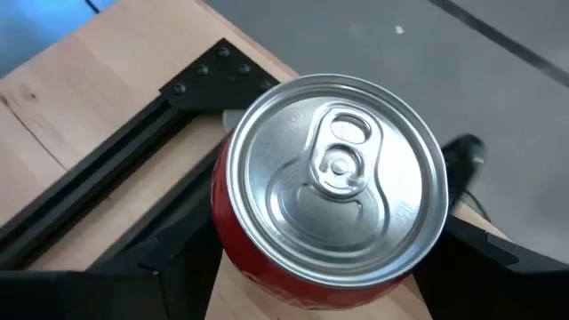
Give a pixel on a red aluminium beverage can, and its distance along the optical axis in centimeters. Don't guess: give "unknown" if it isn't shown.

x=328, y=200, 6.8 cm

Tell me the distance from the viewpoint to the point at x=125, y=191. Report lengths in centimeters.

about 18.9 cm

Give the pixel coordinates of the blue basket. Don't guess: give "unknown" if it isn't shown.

unknown

